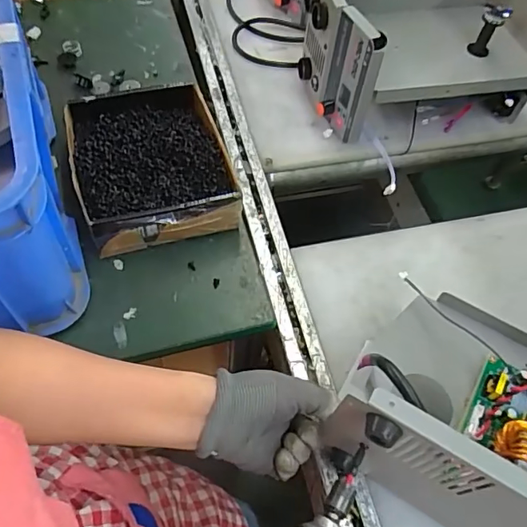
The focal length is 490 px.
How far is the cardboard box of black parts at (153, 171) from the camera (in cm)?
58.6
